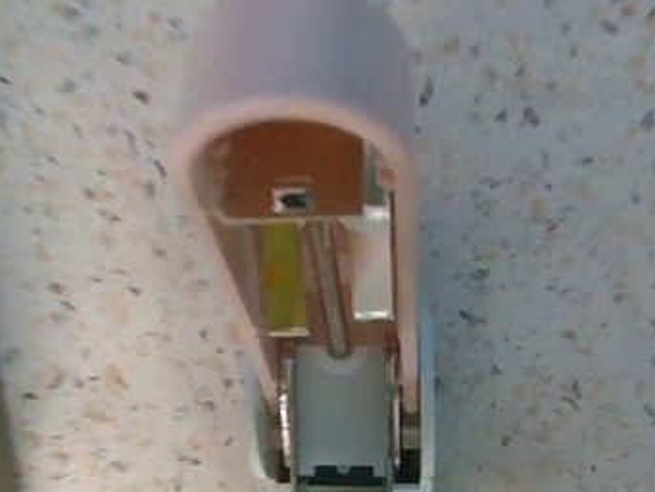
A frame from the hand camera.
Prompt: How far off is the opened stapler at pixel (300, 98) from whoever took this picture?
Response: Approx. 6.0cm

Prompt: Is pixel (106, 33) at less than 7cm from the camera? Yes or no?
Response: No

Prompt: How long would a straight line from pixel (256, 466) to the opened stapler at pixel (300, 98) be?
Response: Approx. 7.9cm

